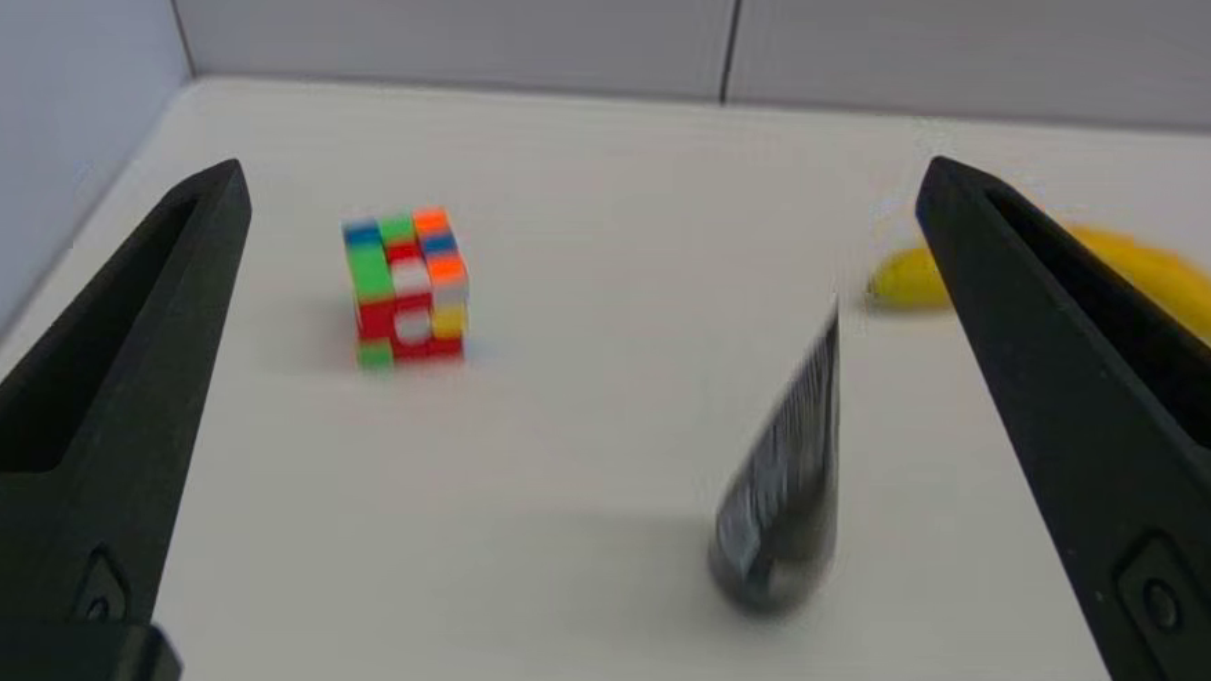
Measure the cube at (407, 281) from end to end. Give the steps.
True size: about 7.6 cm
Edge pixels: (399, 216), (417, 360)
Size in pixels = sqrt((417 - 399)^2 + (360 - 216)^2) = 145 px
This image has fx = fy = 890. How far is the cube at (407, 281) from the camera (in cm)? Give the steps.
Distance from the camera = focal length * true size / size in pixels = 890 * 7.6 / 145 = 46.6 cm
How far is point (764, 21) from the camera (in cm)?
60.4
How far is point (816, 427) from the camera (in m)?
0.301
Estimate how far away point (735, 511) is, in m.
0.350
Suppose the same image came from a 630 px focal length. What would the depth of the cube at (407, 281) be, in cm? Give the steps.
Distance from the camera = focal length * true size / size in pixels = 630 * 7.6 / 145 = 33.0 cm
